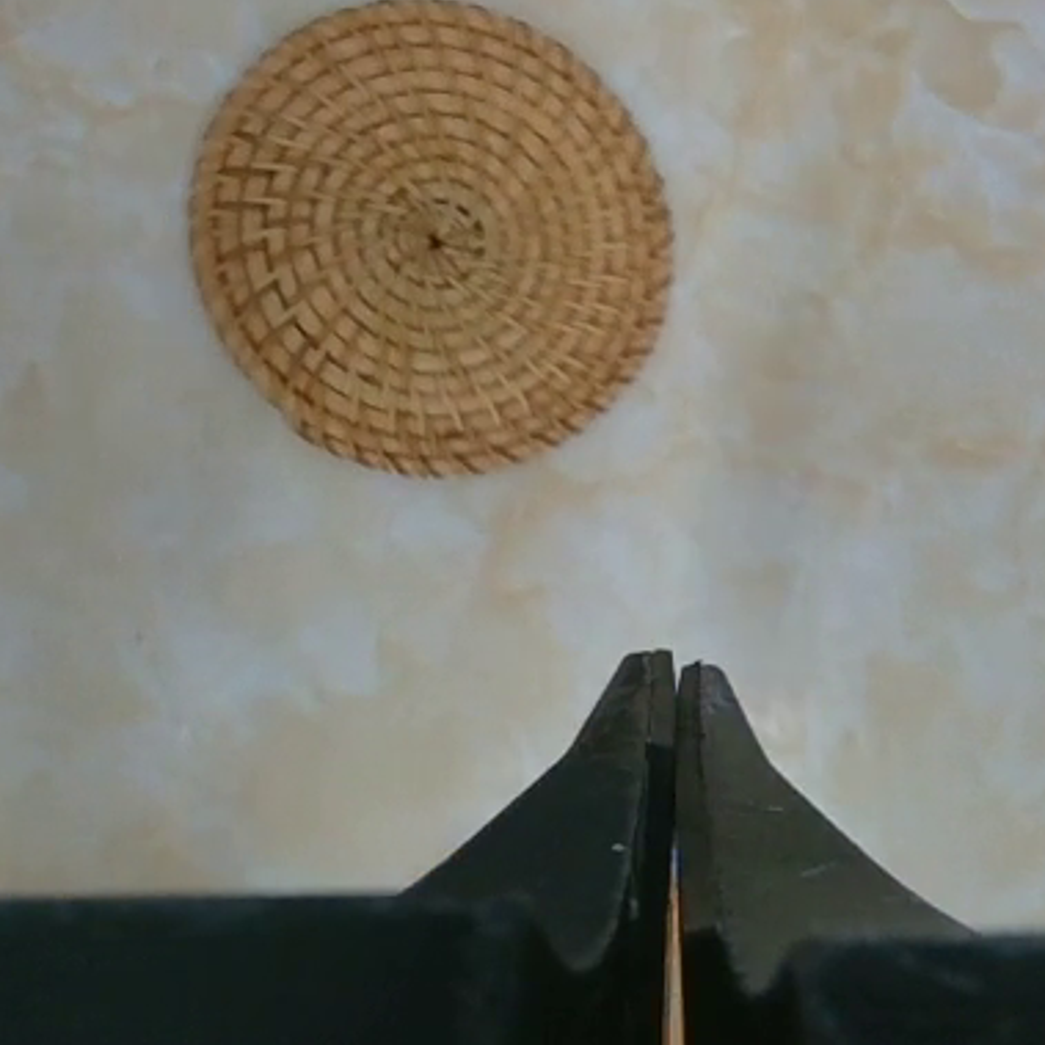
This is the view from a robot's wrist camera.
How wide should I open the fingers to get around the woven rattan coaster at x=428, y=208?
10.7 centimeters

